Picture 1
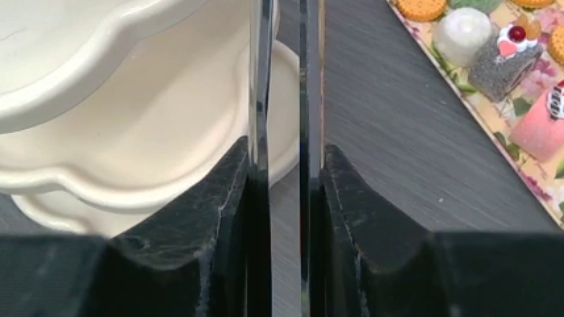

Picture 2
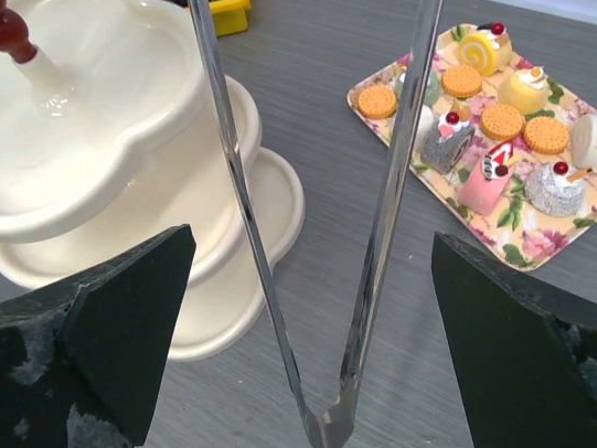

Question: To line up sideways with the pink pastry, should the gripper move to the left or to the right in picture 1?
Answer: right

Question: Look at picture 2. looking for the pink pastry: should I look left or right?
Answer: right

